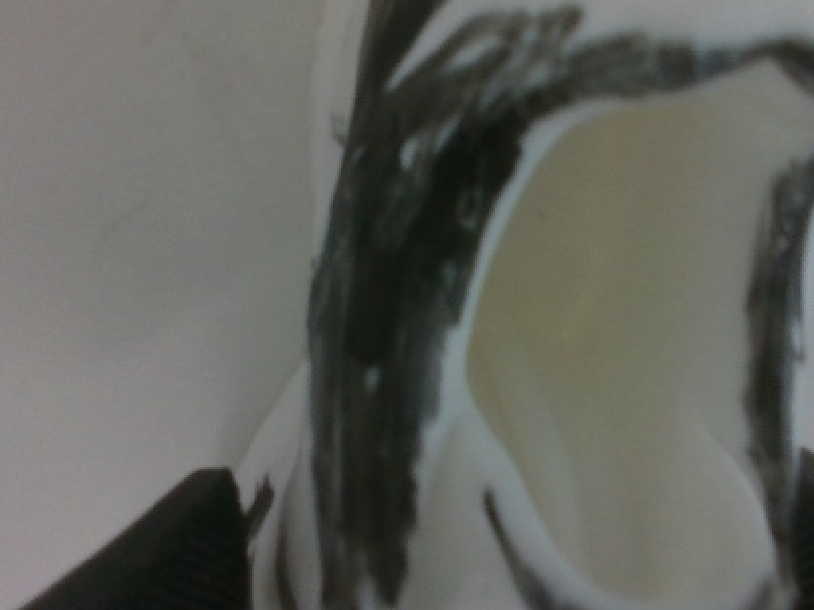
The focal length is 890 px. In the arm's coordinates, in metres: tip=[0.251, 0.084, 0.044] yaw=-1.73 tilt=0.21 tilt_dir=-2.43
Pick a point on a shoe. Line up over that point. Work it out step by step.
Shoe: at (581, 323)
Spot straight below the gripper: (519, 523)
Offset right in the picture ≈ 0.013 m
Offset up in the picture ≈ 0.022 m
Picture right, in the arm's axes = (cos(yaw), sin(yaw)) = (cos(-1.73), sin(-1.73)) = (-0.159, -0.987)
Picture up, in the arm's axes = (-sin(yaw), cos(yaw)) = (0.987, -0.159)
Move = offset right × picture right + offset up × picture up = 0.013 × (-0.159, -0.987) + 0.022 × (0.987, -0.159) = (0.020, -0.016) m
Target = tip + move = (0.251, 0.084) + (0.020, -0.016) = (0.271, 0.068) m
Distance to move = √(0.020² + (-0.016)²) = 0.026 m
Already lined up (within 0.02 m)? 0.026 ≥ 0.02, so no
